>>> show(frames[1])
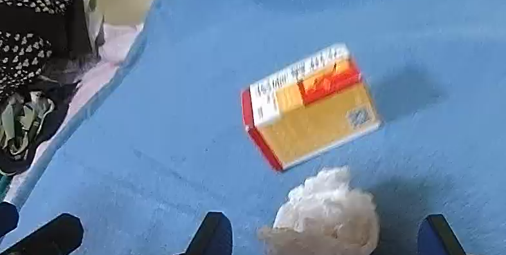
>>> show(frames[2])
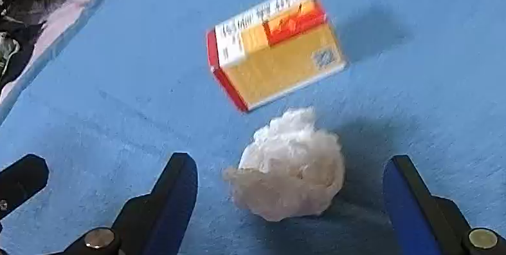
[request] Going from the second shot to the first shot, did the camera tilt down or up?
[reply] Up
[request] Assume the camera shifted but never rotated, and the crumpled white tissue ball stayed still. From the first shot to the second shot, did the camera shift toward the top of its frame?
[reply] No
